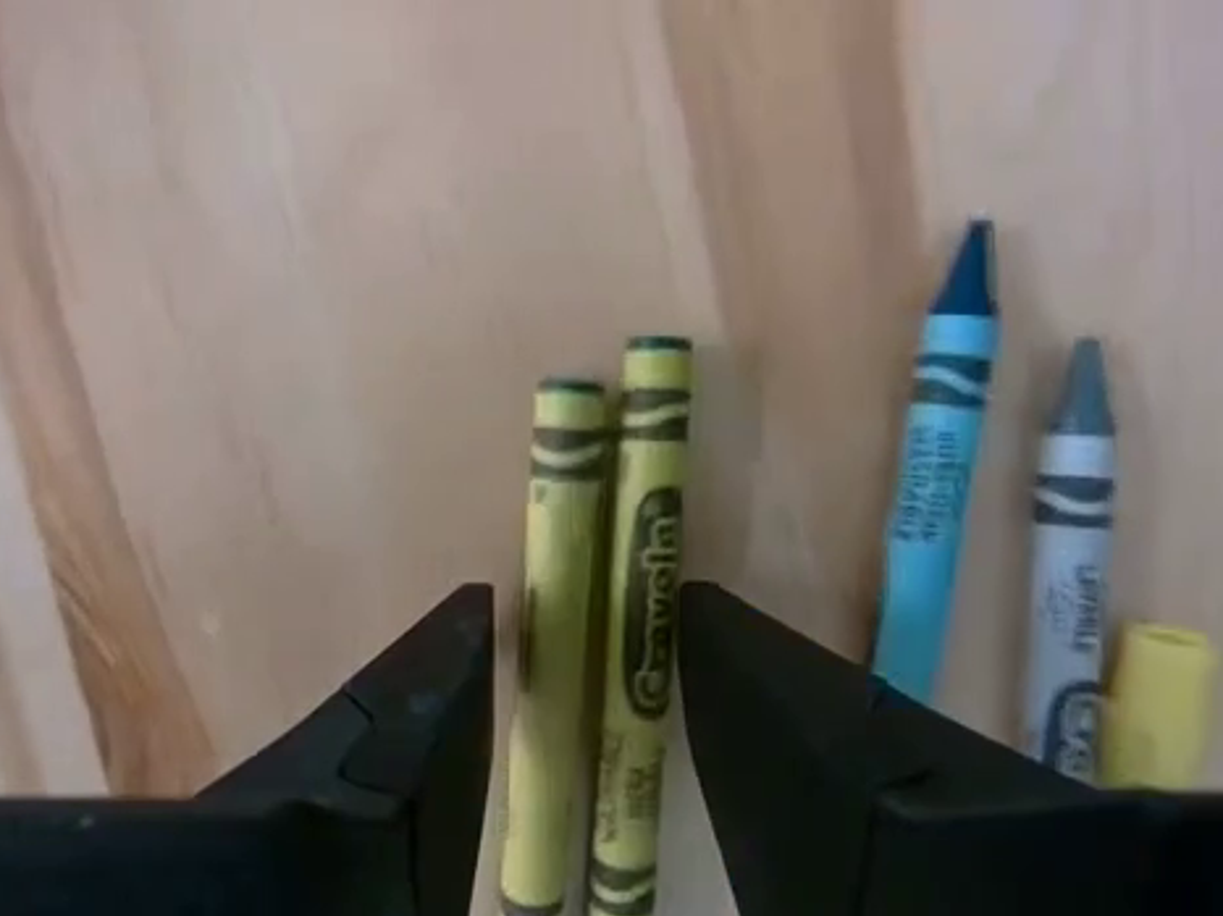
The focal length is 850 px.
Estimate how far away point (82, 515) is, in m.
0.11
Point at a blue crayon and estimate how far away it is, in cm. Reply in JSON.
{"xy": [938, 473], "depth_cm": 10.5}
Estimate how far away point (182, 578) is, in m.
0.11
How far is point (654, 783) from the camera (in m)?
0.11
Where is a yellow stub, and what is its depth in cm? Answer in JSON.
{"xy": [1153, 707], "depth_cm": 10.7}
